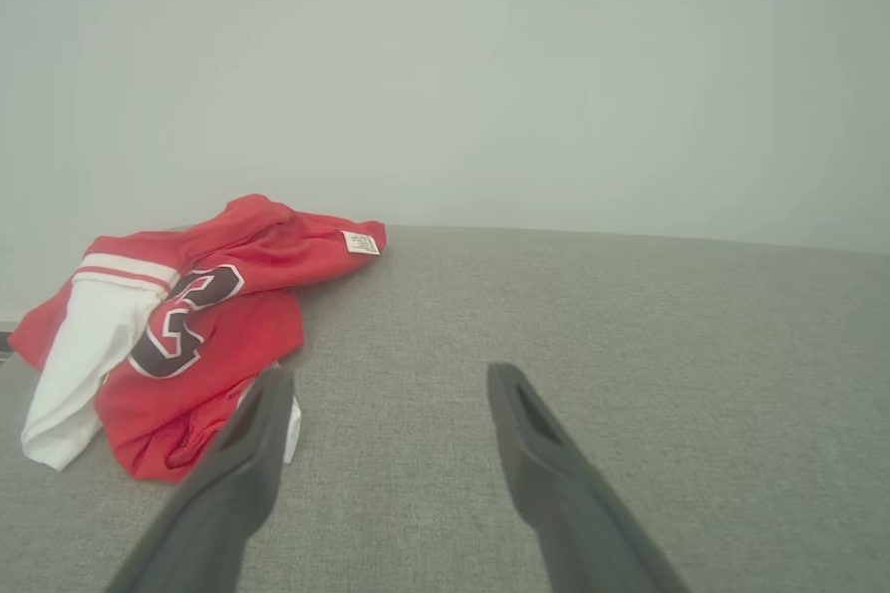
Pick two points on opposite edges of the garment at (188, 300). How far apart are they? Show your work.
True span ≈ 20.7 cm
Endpoints: (45, 462), (275, 203)
Span in the image = √((275 - 45)² + (462 - 203)²) = 346 px
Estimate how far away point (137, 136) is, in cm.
66.8
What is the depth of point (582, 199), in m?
0.68
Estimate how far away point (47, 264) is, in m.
0.81
